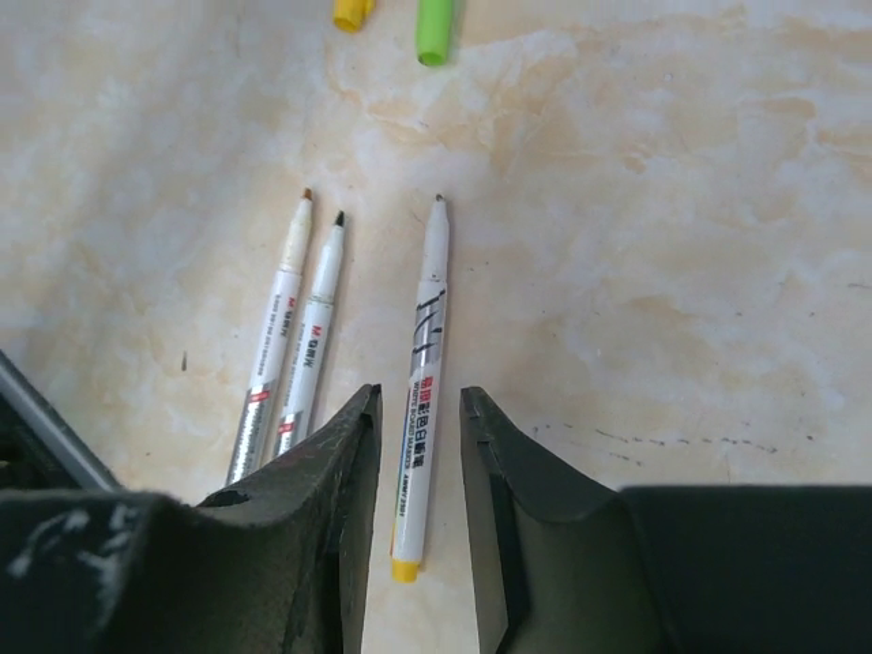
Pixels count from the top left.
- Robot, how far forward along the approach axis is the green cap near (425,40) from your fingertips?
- Something like 121 mm.
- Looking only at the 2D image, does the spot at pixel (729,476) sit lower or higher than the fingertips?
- The spot at pixel (729,476) is lower in the 2D image.
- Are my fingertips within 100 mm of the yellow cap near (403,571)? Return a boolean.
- True
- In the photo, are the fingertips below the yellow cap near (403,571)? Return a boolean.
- False.
